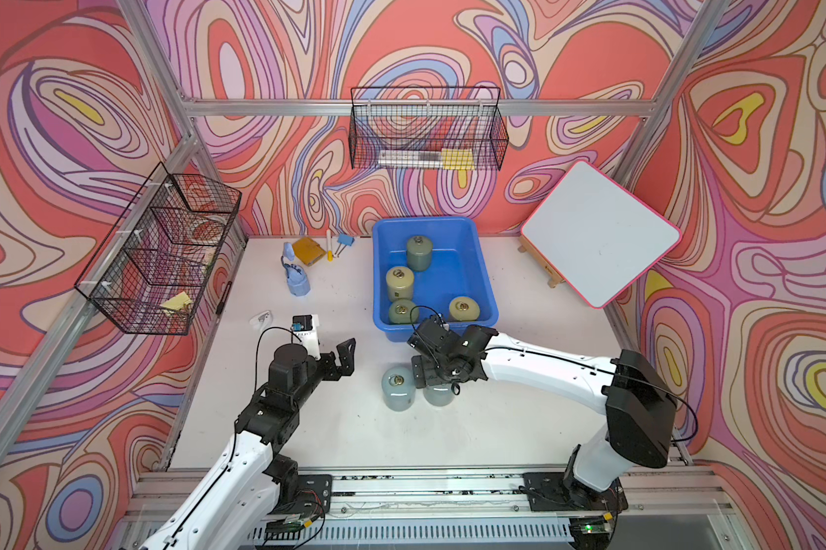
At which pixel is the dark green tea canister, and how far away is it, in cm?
(420, 248), 108.6 cm
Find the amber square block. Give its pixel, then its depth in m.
(309, 251), 1.168 m
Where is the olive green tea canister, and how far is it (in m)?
(399, 280), 1.000 m
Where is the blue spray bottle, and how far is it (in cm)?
(297, 281), 102.3 cm
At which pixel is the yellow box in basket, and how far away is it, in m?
(452, 159), 0.836 m
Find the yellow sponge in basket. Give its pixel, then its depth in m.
(180, 300), 0.724 m
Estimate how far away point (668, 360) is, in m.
0.899
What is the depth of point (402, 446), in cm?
82.5
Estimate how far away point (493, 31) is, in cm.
81.3
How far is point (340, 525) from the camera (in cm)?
72.1
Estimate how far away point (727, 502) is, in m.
0.742
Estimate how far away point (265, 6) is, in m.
0.770
